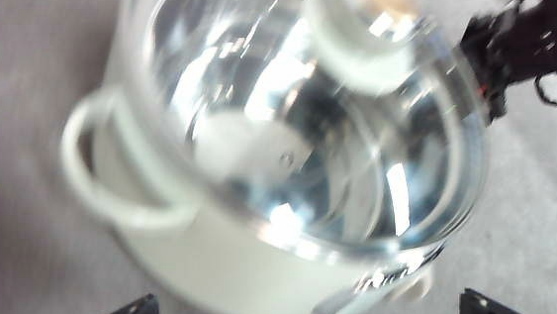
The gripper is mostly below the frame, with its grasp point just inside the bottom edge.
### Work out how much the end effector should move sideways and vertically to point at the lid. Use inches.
Right: 0.3 inches; up: 1.0 inches

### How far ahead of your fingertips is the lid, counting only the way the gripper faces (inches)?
11.3 inches

